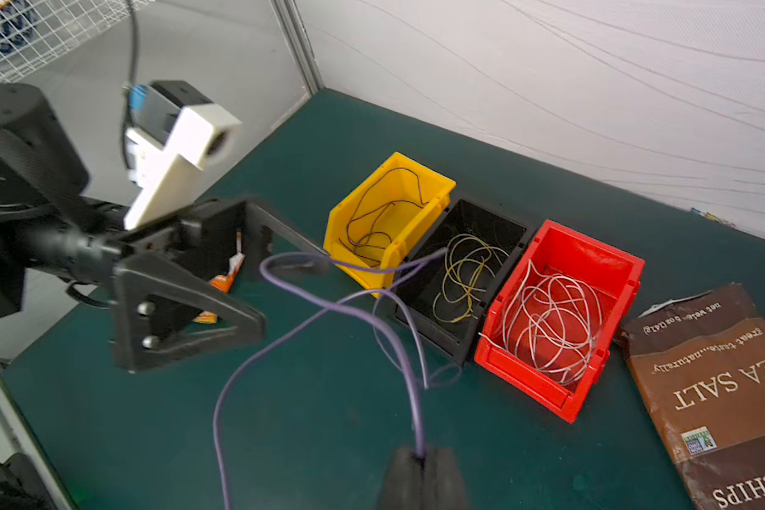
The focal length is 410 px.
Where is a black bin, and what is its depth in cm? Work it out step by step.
Pixel: (426, 293)
Edge pixels: (424, 336), (490, 208)
Size in the image = √((490 - 424)² + (336 - 208)²) = 144 px
Physical size ≈ 18.6 cm
Depth = focal length · physical size / size in the image = 410 · 18.6 / 144 = 53.0 cm
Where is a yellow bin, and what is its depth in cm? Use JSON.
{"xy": [382, 219], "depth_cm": 64.4}
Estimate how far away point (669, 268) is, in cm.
55.6
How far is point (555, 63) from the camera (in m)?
0.606
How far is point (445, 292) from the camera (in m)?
0.573
